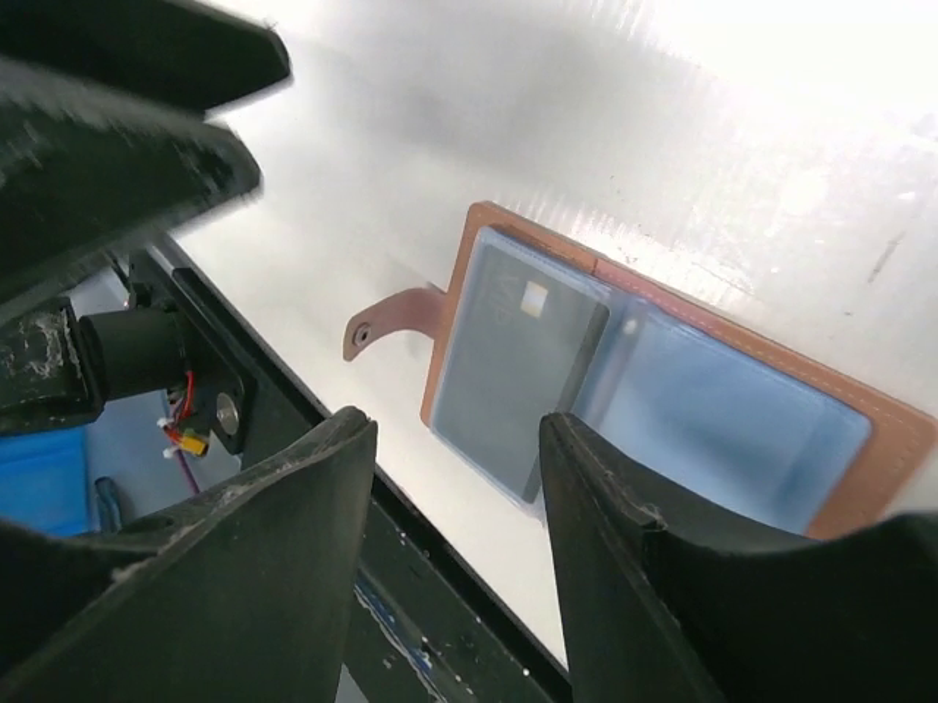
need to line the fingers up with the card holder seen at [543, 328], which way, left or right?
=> right
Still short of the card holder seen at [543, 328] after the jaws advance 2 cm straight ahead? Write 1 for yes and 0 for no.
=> 1
